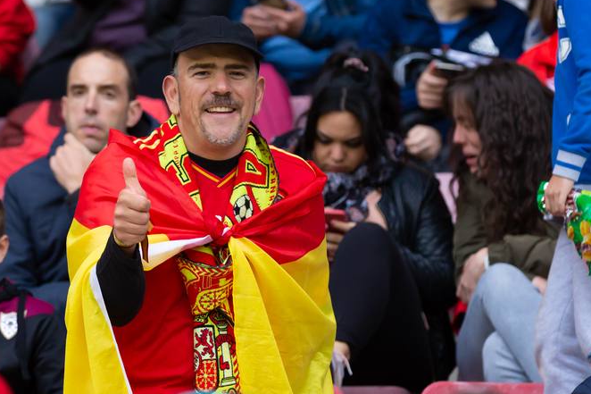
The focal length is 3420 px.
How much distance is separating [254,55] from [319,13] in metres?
6.45

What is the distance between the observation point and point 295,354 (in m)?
8.48

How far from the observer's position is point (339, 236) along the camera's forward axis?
11607 millimetres

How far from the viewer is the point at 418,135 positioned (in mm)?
13216

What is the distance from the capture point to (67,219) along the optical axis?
38.2 ft

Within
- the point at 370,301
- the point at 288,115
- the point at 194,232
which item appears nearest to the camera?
the point at 194,232

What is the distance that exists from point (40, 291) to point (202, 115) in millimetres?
2491

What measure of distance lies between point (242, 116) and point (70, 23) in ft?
21.7

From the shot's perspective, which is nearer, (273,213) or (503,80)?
(273,213)

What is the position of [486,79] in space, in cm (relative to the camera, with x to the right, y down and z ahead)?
(65, -40, 1164)

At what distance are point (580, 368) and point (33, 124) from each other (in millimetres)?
4227

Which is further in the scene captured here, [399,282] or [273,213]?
[399,282]

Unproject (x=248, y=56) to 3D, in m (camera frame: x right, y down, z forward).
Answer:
(-0.12, -0.35, 8.55)

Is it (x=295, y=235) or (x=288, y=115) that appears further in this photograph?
(x=288, y=115)

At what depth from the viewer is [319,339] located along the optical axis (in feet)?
28.2

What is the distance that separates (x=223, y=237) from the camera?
8396 mm

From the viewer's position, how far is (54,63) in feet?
48.2

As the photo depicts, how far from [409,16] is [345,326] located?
3.56 m

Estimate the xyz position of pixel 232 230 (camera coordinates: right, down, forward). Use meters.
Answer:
(-0.15, 0.08, 8.42)

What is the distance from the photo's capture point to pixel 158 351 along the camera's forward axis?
27.6 ft

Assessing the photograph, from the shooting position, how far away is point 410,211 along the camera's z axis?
1199 centimetres

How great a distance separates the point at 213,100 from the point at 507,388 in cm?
179

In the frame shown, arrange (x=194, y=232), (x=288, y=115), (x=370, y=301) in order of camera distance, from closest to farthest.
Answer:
(x=194, y=232) → (x=370, y=301) → (x=288, y=115)
